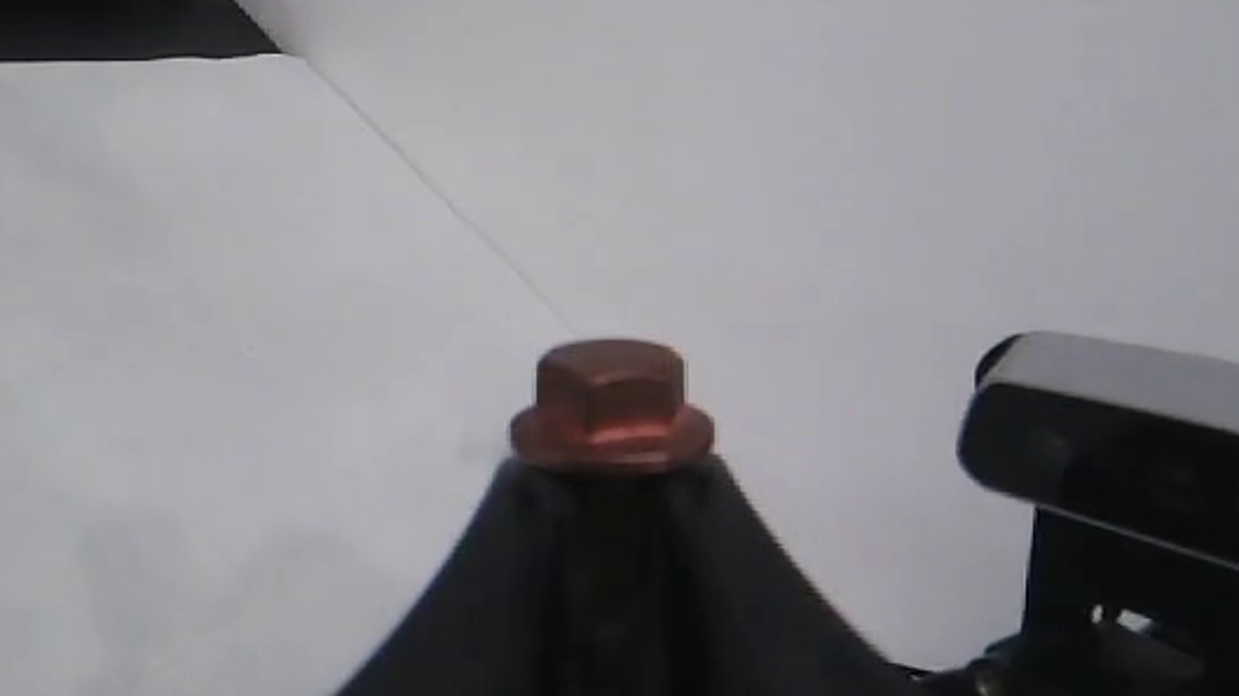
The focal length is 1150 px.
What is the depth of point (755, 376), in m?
0.66
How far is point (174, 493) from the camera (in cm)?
45.0
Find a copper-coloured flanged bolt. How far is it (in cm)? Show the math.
Pixel: (607, 413)
Edges: (532, 406), (692, 406)
Size in the image = 692 - 532 = 160 px
True size ~ 1.6 cm
Distance from the camera = focal length * true size / size in the image = 1150 * 1.6 / 160 = 11.5 cm
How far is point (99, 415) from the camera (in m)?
0.45
